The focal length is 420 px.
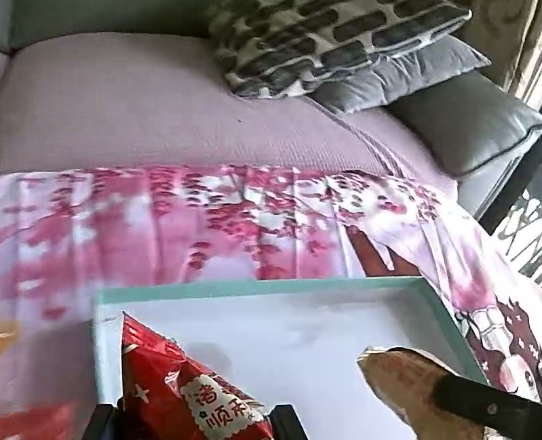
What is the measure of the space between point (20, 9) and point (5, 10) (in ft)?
0.12

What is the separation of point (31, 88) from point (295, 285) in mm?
498

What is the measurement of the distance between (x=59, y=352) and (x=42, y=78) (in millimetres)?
510

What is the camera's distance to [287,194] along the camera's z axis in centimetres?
46.3

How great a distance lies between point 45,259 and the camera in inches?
11.35

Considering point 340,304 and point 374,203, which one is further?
point 374,203

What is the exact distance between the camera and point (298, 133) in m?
0.59

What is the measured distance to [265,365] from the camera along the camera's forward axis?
278 millimetres

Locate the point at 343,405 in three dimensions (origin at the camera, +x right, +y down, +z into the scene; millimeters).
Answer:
(55, 128, 272)

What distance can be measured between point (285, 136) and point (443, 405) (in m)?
0.44

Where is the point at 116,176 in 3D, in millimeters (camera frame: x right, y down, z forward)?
(-151, -47, 396)

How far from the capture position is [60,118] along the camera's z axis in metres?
0.47

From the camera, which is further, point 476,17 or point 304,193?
point 476,17

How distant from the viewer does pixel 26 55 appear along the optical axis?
69.5 cm

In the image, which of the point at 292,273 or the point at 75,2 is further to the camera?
the point at 75,2

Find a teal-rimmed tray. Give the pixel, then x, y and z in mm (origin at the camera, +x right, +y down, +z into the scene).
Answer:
[106, 378], at (-96, 92, 219)

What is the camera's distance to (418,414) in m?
0.20

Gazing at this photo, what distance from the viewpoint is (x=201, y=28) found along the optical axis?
2.944ft
